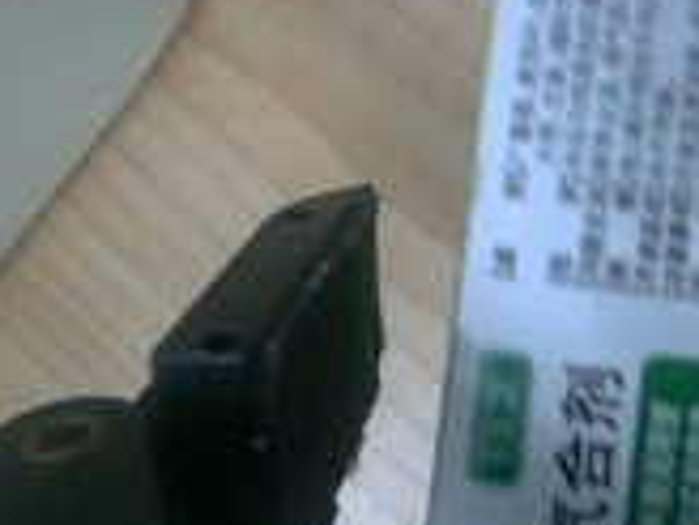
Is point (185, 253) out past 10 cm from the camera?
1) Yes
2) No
1) Yes
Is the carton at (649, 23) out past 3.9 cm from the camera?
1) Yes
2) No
1) Yes
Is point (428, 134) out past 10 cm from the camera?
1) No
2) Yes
2) Yes
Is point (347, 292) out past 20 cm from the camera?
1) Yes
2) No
2) No
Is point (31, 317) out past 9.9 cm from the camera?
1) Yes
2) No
1) Yes
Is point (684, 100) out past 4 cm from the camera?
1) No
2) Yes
2) Yes
